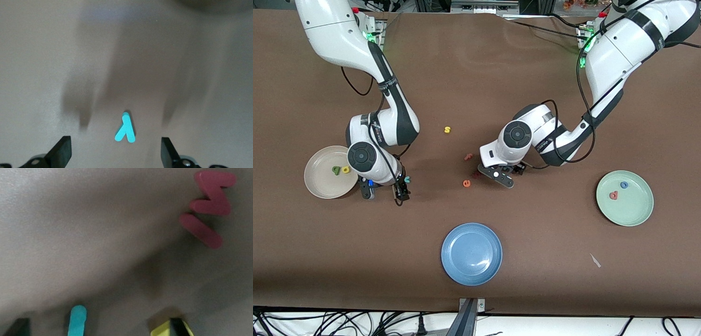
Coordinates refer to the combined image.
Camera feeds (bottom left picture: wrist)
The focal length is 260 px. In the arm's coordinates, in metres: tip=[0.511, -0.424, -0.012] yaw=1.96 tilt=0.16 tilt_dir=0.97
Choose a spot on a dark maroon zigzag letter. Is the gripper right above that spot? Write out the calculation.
Dark maroon zigzag letter: pixel (208, 207)
Spot straight below the gripper: (99, 325)
Offset right in the image ~ 0.063 m
Offset up in the image ~ 0.076 m
Image right, in the arm's axes = (cos(yaw), sin(yaw)) = (cos(1.96), sin(1.96)) = (-0.379, 0.925)
Image up, in the arm's axes = (-sin(yaw), cos(yaw)) = (-0.925, -0.379)
Move = offset right * image right + offset up * image up = 0.063 * (-0.379, 0.925) + 0.076 * (-0.925, -0.379) = (-0.094, 0.029) m
Goal = tip + move = (0.511, -0.424) + (-0.094, 0.029) = (0.417, -0.395) m
Length of the move = sqrt((-0.094)**2 + 0.029**2) = 0.098 m
Lined up (within 0.02 m)? 0.098 >= 0.02, so no
